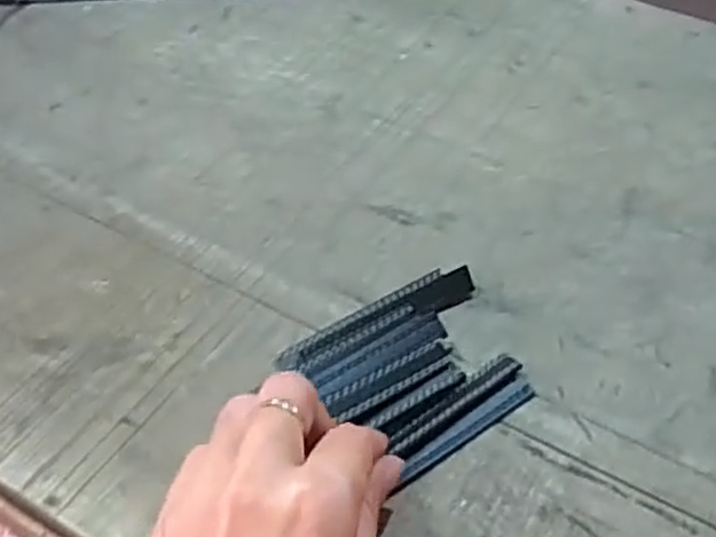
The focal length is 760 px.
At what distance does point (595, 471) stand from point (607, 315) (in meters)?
0.08

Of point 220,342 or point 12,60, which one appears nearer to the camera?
point 220,342

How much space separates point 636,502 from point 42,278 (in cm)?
29.0

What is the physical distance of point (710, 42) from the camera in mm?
531

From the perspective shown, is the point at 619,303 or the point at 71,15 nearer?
the point at 619,303

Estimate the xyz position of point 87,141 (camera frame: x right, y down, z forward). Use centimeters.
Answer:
(-15.6, -7.4, 45.5)

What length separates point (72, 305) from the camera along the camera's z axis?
14.71 inches

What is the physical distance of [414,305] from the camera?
361 millimetres

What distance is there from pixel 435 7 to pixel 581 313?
295 millimetres

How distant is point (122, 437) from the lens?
327 millimetres

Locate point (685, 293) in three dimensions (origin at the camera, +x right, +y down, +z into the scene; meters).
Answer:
(0.165, 0.013, 0.374)

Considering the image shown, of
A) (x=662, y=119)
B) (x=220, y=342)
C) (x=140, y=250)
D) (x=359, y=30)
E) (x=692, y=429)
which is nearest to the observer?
(x=692, y=429)

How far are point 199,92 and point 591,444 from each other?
0.32 meters

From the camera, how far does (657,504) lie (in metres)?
0.30

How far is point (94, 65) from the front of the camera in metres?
0.50

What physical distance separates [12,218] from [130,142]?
0.256 ft

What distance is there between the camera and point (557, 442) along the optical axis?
322 mm

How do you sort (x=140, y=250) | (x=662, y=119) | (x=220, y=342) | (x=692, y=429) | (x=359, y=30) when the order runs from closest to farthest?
(x=692, y=429)
(x=220, y=342)
(x=140, y=250)
(x=662, y=119)
(x=359, y=30)

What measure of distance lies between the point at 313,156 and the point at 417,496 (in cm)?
21.6

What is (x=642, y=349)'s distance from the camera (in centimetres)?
35.2

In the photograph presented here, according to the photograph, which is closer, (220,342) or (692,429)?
(692,429)

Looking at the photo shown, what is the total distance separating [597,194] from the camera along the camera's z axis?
16.74 inches

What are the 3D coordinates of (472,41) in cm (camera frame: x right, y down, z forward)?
(8.1, -16.1, 52.9)
